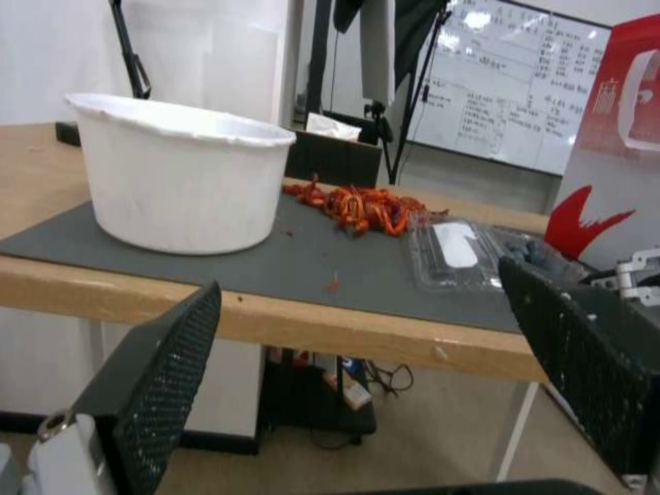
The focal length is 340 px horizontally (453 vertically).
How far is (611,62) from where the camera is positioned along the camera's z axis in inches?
20.88

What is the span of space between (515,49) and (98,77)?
2810 millimetres

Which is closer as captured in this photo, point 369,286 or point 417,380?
point 369,286

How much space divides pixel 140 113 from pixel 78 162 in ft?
0.625

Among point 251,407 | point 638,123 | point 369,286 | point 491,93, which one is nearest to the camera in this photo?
point 369,286

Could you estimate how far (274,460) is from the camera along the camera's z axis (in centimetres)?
113.0

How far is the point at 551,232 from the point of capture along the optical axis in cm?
61.2

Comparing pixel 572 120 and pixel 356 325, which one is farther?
pixel 572 120

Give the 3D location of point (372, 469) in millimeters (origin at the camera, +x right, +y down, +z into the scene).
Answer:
(148, 578, 1165)

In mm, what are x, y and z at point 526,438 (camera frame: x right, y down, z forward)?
(855, 614, 1436)

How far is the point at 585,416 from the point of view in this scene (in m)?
0.080

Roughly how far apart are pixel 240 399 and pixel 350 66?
6.952ft

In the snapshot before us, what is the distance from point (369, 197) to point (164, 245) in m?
0.332

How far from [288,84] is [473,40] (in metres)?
2.152

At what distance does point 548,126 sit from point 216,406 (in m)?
2.985

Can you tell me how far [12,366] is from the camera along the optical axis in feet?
3.250

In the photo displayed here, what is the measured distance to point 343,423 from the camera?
1.217 meters

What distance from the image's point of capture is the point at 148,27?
0.782m

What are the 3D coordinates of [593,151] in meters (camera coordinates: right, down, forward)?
(0.437, -0.123, 0.547)

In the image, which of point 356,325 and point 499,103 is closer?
point 356,325

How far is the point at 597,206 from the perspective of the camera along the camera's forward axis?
535mm

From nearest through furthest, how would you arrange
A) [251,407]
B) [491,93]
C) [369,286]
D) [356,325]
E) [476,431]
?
[356,325] → [369,286] → [251,407] → [476,431] → [491,93]

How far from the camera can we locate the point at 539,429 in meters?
1.514
